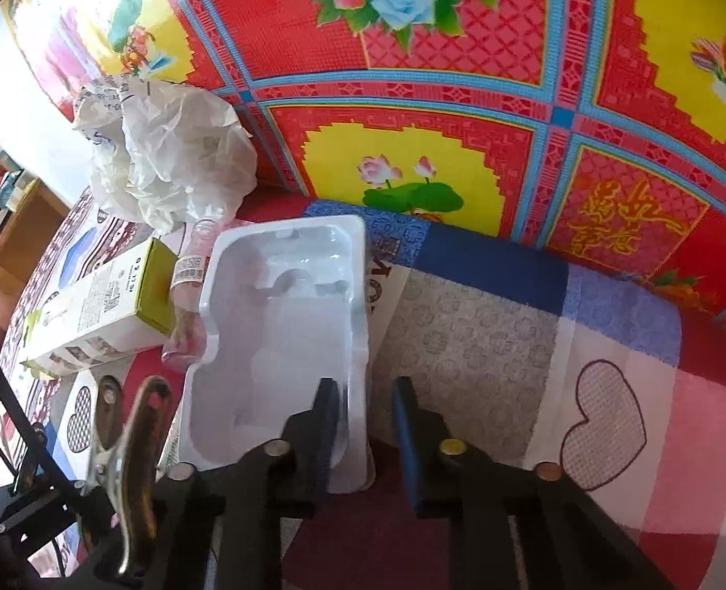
> What's the camera's distance to pixel (99, 287)? [millimeters]
154 millimetres
> Say which is more distant from the camera: pixel (423, 234) or the white moulded plastic tray at (274, 347).
pixel (423, 234)
> distance camera pixel (417, 38)
[millimeters]
83 millimetres
> Let me know the depth of pixel (338, 136). [millimeters]
145 millimetres
> camera to pixel (382, 517) distance pls
[millimeters]
104 millimetres
> What's the camera's distance to pixel (504, 99)? [millimeters]
91 millimetres
> Give the depth of pixel (330, 568) relative to the camera. [millimeters]
96 millimetres
> Find the distance between pixel (417, 38) and the white moulded plastic tray at (274, 347). [millimeters]
140 millimetres
